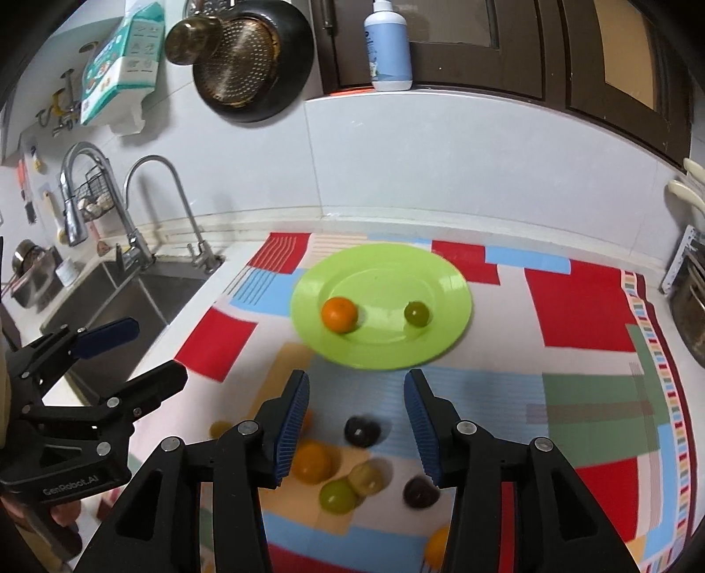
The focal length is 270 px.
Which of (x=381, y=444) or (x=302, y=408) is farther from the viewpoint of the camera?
(x=381, y=444)

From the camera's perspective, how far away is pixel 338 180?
1.312 ft

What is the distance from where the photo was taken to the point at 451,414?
0.083 metres

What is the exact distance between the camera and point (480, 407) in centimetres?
22.4

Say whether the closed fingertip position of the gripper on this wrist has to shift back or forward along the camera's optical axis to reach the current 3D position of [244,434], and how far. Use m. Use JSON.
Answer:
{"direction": "back", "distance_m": 0.059}

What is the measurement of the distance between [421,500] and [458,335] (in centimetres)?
16.6

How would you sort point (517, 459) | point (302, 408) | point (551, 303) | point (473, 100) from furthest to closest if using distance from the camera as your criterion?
point (551, 303), point (473, 100), point (302, 408), point (517, 459)

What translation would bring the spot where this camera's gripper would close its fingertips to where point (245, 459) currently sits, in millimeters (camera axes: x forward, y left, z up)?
(-68, 32, -6)

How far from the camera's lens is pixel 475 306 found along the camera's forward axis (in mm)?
319

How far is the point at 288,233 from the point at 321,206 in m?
0.079

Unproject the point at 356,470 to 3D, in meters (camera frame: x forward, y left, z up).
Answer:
(0.179, 0.000, -0.127)

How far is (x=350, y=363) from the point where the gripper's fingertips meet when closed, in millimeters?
129

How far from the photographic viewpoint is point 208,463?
6.1 centimetres

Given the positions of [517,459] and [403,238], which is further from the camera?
[403,238]

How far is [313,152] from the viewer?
14.68 inches

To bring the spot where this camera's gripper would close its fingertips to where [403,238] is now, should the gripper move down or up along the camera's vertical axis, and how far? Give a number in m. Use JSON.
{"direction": "up", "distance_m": 0.139}

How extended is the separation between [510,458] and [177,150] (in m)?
0.656

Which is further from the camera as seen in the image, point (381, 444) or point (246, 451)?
point (381, 444)

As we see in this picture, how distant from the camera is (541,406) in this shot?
0.688 ft

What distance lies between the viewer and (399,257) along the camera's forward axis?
0.383m

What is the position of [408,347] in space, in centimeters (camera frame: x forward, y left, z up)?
(27.2, -5.3, -4.5)

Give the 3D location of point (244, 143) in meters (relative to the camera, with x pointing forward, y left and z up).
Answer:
(0.381, 0.193, 0.277)

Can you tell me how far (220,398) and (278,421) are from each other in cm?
22.2

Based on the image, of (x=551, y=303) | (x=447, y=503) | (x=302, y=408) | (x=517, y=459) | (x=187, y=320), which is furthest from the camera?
(x=187, y=320)

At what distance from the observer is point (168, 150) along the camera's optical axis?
41.2 cm

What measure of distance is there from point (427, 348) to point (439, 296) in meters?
0.087

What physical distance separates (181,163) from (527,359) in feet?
2.250
